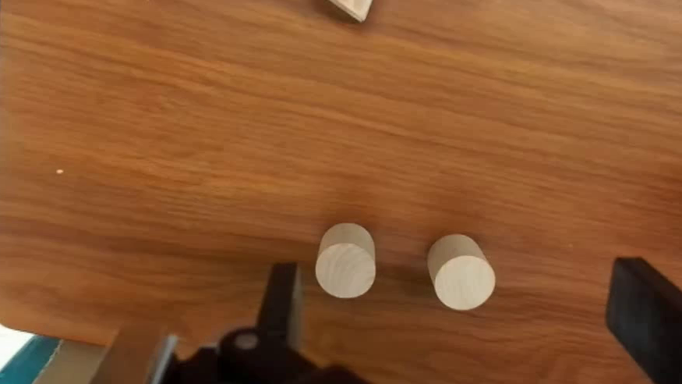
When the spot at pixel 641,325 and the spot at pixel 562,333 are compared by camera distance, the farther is the spot at pixel 562,333.
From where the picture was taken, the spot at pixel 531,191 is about 28.7 centimeters away.
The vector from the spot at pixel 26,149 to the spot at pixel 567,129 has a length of 27.2 centimeters.
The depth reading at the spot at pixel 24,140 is 29.7 centimeters.
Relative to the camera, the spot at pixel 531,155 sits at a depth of 28.3 centimeters.
